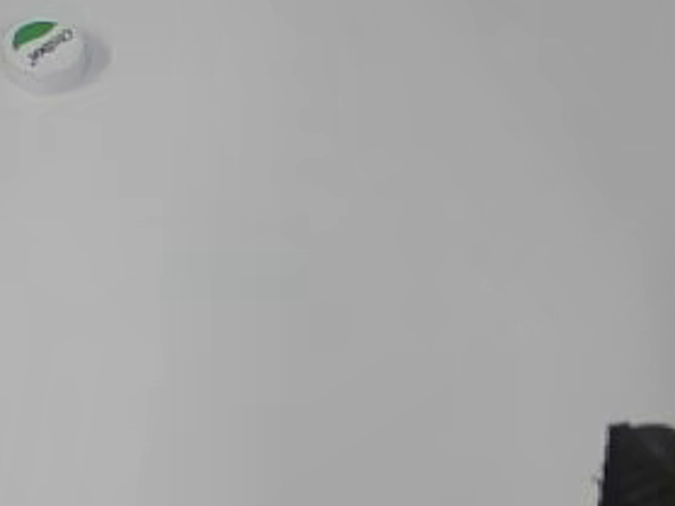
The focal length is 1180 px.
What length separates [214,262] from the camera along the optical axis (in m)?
0.420

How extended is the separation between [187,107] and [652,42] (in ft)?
0.676

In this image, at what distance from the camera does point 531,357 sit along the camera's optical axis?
0.416m

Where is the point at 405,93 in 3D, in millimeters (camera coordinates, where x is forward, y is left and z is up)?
(481, -27, 65)

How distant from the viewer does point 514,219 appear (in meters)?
0.451

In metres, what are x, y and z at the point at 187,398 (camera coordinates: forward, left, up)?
(0.387, 0.049, -0.048)

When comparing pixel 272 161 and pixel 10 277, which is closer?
pixel 10 277

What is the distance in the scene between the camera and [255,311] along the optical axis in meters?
0.411

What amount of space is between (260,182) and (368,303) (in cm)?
6.5

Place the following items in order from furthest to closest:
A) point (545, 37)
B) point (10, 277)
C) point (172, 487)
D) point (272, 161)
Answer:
point (545, 37)
point (272, 161)
point (10, 277)
point (172, 487)

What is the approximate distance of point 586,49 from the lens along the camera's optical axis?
1.676 feet

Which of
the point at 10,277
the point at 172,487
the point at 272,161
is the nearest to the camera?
the point at 172,487

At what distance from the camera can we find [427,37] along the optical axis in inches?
19.75

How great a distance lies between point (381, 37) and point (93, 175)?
13.9 cm

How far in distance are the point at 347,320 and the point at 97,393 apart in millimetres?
89

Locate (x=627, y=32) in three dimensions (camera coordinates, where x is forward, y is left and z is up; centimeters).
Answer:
(52.2, -12.6, 9.6)

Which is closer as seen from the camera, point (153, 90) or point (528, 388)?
point (528, 388)

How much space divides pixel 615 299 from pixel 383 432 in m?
0.106

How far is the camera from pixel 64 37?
460mm

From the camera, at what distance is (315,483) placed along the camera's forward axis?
1.234ft

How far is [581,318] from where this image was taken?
1.406ft

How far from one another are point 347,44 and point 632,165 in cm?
12.6
